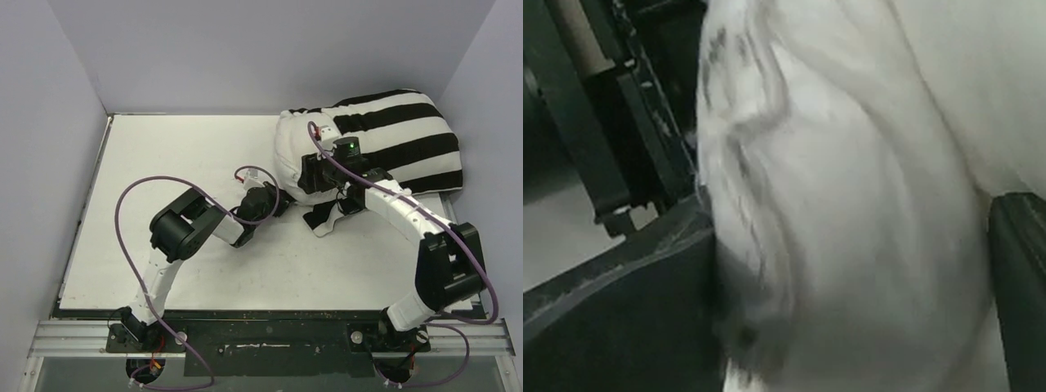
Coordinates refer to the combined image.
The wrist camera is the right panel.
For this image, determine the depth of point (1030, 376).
The depth is 11.7 cm.

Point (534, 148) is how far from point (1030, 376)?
Estimated: 15.7 cm.

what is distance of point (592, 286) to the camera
Approximately 9.7 cm.

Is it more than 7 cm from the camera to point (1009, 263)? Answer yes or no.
yes

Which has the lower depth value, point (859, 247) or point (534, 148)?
Point (859, 247) is in front.

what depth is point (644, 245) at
It's 11.4 cm away.

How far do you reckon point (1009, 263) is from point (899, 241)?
I'd say 1.8 cm.

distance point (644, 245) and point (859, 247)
About 3.3 cm.

